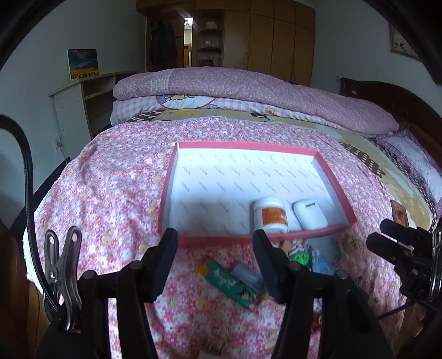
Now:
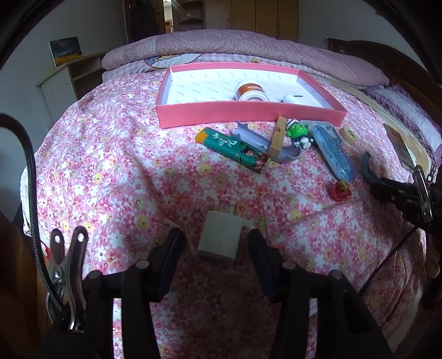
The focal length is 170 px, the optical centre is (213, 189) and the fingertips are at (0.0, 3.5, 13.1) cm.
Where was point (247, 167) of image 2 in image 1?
[240, 305]
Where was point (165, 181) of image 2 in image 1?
[167, 310]
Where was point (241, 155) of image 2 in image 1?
[237, 297]
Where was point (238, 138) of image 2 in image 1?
[237, 274]
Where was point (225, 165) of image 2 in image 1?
[222, 302]
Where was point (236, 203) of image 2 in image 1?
[225, 337]
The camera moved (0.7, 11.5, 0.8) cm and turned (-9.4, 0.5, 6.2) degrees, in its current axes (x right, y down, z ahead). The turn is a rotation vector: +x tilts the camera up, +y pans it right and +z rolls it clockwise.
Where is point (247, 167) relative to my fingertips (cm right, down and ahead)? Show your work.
Match in image 1: (240, 305)
Lens distortion: too large to triangulate
Estimated depth ≈ 15.8 cm
Right of the camera = (x - centre x) × depth / focal length = (247 - 213) × 15.8 / 170 = 3.2 cm
Down from the camera = (y - centre y) × depth / focal length = (167 - 189) × 15.8 / 170 = -2.0 cm
Offset = (right, down, depth) - fingertips = (3.2, -2.0, 15.8) - (0.0, 3.5, 13.1) = (3.2, -5.5, 2.7) cm
Between the fingers? no
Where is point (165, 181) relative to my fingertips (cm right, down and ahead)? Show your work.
Match in image 1: (167, 310)
Lens distortion: too large to triangulate
Estimated depth ≈ 15.0 cm
Right of the camera ≈ -4.4 cm
Down from the camera ≈ -0.7 cm
Offset = (right, down, depth) - fingertips = (-4.4, -0.7, 15.0) - (0.0, 3.5, 13.1) = (-4.4, -4.2, 1.9) cm
Between the fingers? no
